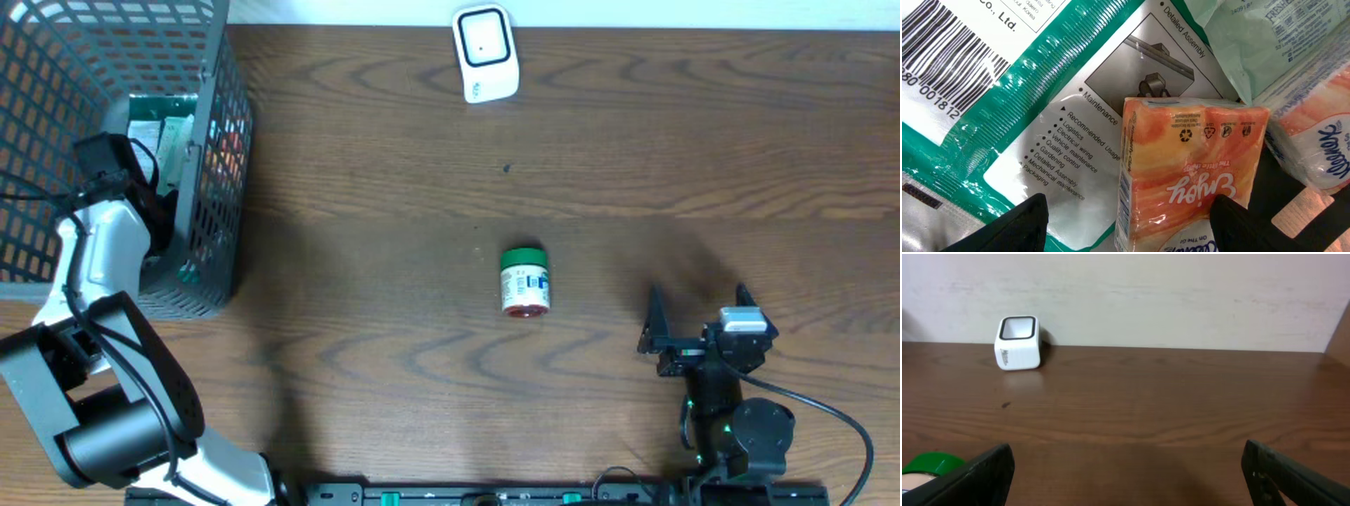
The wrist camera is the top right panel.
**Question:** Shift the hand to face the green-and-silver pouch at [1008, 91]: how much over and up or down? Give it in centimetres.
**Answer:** 4.7 to the left, then 4.5 up

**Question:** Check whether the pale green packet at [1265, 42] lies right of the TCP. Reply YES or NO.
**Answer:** YES.

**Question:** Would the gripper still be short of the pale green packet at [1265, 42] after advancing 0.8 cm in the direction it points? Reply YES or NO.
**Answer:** YES.

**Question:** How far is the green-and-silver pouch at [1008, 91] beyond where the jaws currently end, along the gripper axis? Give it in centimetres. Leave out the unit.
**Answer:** 1.7

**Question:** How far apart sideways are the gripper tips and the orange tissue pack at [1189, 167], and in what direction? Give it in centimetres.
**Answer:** 2.3 to the right

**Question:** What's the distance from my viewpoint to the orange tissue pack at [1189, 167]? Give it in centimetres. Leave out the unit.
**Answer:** 8.0

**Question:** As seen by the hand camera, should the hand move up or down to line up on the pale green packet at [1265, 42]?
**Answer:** up

